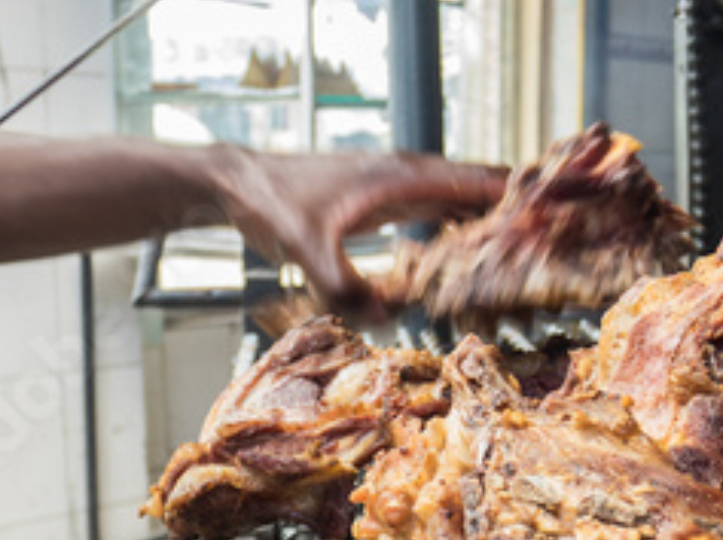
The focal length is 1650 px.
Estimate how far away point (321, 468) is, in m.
1.03
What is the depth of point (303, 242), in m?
0.93
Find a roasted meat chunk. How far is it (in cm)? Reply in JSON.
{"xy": [294, 437], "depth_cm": 103.1}
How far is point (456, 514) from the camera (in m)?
0.88
